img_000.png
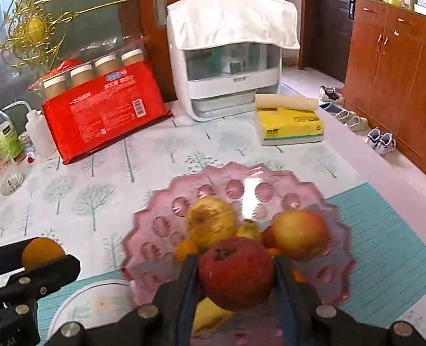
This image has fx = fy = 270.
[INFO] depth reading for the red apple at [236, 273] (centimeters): 9.8
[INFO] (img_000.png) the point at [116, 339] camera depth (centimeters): 6.3
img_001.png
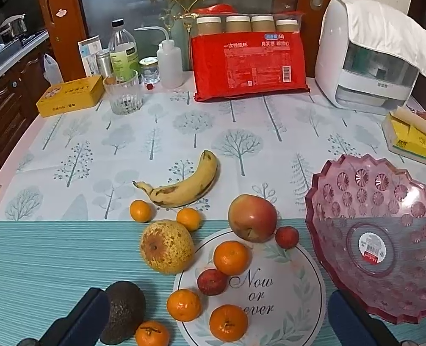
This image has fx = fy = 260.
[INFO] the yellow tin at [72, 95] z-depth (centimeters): 59.8
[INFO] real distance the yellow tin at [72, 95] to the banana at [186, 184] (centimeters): 45.2
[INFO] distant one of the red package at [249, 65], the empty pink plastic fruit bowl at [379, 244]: red package
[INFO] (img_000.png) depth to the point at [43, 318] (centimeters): 28.5
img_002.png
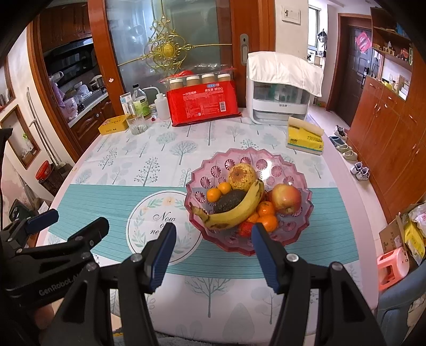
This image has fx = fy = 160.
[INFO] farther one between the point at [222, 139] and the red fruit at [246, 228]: point at [222, 139]
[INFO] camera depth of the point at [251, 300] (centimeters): 24.7
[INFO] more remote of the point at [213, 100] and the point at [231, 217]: point at [213, 100]
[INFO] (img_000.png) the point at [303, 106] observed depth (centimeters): 52.4
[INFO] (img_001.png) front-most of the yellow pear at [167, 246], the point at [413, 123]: yellow pear at [167, 246]
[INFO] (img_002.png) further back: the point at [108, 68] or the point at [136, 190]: point at [108, 68]
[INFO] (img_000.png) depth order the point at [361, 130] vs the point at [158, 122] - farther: point at [361, 130]
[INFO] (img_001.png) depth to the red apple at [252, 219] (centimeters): 32.4
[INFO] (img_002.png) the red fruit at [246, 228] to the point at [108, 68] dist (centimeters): 99.9
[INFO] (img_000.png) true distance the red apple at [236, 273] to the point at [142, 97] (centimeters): 58.1
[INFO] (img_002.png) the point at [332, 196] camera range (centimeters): 37.9
